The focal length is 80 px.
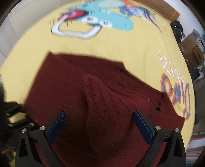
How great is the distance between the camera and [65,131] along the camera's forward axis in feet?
0.381

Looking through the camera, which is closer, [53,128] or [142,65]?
[53,128]

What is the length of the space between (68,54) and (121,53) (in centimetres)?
15.1

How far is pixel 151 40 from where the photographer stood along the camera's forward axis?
11.62 inches

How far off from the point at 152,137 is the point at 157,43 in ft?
1.539

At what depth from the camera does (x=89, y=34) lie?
23.2cm

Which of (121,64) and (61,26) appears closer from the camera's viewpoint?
(121,64)

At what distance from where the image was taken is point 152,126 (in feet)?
0.219

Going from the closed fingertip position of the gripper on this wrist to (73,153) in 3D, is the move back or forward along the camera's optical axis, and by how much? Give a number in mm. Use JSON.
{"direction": "back", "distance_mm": 20}

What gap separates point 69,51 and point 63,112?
178mm

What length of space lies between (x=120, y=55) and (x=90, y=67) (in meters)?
0.104

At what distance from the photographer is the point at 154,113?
0.158m

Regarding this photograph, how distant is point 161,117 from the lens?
0.157 metres

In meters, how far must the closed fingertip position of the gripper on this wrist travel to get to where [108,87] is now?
0.053

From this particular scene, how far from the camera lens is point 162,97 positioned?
18.3 cm

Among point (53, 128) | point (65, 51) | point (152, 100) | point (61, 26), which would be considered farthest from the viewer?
point (61, 26)

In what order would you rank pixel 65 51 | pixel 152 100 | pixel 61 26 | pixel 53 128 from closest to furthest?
pixel 53 128 → pixel 152 100 → pixel 65 51 → pixel 61 26

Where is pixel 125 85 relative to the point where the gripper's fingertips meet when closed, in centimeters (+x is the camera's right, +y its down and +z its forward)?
(5.3, -4.1, 4.3)

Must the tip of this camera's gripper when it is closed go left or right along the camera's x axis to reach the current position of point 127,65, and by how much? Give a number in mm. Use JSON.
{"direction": "right", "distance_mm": 72}

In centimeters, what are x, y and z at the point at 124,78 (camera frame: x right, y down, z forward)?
(5.4, -2.2, 17.9)

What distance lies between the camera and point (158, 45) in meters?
0.293

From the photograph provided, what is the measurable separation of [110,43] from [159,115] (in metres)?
0.261

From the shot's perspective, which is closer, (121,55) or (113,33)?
(121,55)

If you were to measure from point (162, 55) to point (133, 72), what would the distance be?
235 mm

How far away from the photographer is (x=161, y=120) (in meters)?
0.154

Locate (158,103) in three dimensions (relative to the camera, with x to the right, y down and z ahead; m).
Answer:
(0.161, 0.043, 0.174)

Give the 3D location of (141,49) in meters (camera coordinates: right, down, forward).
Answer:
(0.154, -0.142, 0.245)
